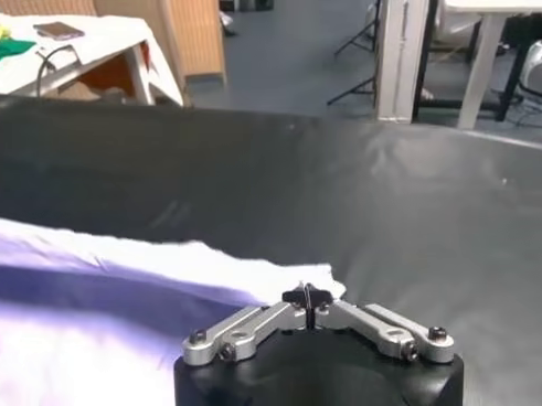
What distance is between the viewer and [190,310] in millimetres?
307

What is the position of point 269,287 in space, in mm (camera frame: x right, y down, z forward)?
(-1, 59, 254)

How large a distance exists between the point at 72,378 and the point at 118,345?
3.6cm

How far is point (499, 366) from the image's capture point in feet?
0.819

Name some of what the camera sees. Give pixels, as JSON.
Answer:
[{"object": "garment", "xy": [99, 276]}]

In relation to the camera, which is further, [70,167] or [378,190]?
[70,167]

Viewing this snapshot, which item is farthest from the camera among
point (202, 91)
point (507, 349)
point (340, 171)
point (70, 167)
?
point (202, 91)

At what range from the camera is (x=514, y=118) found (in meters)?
2.066

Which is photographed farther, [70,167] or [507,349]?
[70,167]

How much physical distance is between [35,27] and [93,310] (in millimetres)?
1115

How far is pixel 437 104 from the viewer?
2.088 meters

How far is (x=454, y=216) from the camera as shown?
1.211ft

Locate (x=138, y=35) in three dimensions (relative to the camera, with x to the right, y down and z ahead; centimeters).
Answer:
(-40.3, -51.0, 112.9)

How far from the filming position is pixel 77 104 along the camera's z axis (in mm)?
661

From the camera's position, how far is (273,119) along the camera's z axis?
562 millimetres

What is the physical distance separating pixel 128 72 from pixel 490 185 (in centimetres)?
120.6

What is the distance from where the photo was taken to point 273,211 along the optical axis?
15.75 inches

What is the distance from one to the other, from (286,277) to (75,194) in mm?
325
